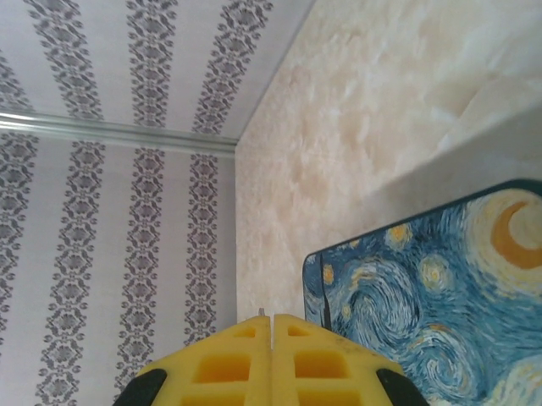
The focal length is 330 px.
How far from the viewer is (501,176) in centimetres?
18.3

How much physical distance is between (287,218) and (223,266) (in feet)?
1.212

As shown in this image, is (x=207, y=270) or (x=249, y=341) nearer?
(x=249, y=341)

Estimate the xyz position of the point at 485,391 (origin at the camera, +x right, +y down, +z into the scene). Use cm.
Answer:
(7.0, 6.1, 10.8)

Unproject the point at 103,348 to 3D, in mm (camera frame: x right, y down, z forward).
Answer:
(-341, 288, 671)

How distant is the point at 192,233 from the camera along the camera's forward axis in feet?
2.614

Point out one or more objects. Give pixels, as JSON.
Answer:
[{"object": "key", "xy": [262, 312]}]

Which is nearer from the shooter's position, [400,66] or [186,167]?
[400,66]

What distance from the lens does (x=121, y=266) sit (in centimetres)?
72.5

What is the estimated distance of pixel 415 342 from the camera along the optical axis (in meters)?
0.137

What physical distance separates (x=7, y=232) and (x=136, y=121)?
352 mm

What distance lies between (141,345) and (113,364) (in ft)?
0.201

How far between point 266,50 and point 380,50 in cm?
32.5

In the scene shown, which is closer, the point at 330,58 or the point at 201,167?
the point at 330,58

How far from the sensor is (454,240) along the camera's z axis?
122 mm

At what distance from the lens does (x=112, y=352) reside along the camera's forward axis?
0.674 m

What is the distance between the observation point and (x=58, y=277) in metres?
0.679

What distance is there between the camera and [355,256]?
0.597 ft
